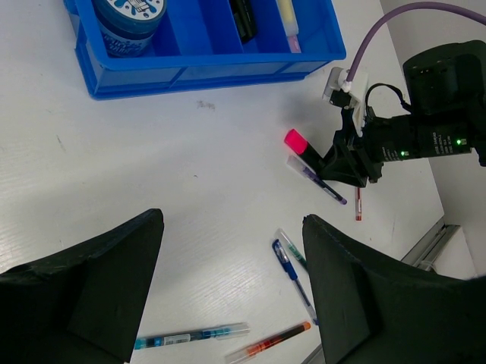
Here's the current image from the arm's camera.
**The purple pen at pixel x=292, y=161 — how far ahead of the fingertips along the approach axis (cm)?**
24.0

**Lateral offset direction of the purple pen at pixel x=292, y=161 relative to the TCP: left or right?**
right

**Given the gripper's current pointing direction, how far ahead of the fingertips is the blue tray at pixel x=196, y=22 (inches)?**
13.0

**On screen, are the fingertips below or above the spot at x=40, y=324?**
above

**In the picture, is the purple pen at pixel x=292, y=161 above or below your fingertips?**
above

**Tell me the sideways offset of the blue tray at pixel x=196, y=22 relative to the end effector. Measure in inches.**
left 2.3

